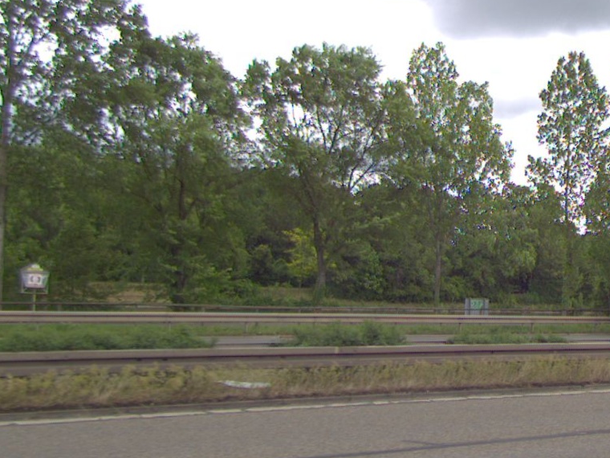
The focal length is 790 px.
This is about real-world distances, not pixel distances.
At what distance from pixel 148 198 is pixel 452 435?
2938cm

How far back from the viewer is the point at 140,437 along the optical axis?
26.2 ft

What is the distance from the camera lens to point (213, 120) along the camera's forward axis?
118ft

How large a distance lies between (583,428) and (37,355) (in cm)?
694

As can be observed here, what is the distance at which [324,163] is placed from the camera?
35958 mm

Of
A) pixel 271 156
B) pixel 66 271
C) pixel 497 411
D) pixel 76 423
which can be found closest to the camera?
pixel 76 423

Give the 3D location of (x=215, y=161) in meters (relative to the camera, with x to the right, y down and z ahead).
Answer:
(-3.30, -2.43, 32.34)

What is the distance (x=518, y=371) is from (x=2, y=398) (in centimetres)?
740

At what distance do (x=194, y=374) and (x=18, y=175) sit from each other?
960 inches

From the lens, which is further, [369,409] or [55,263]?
[55,263]

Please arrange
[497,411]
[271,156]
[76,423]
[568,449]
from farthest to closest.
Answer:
1. [271,156]
2. [497,411]
3. [76,423]
4. [568,449]

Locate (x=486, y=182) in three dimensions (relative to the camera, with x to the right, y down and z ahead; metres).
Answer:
(8.97, -2.28, 38.79)

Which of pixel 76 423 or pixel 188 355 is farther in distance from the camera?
pixel 188 355

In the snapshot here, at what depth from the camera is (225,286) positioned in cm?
3602

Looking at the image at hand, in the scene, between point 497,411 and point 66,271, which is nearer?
point 497,411

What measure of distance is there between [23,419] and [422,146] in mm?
32018

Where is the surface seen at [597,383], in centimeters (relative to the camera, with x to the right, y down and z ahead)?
(485, 247, 1247)

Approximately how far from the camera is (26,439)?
8050 mm

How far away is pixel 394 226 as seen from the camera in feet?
124

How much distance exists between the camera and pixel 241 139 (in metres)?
37.1

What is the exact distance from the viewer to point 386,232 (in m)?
41.9

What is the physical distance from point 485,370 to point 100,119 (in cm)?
2929

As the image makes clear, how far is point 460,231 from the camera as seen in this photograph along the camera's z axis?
4131 cm
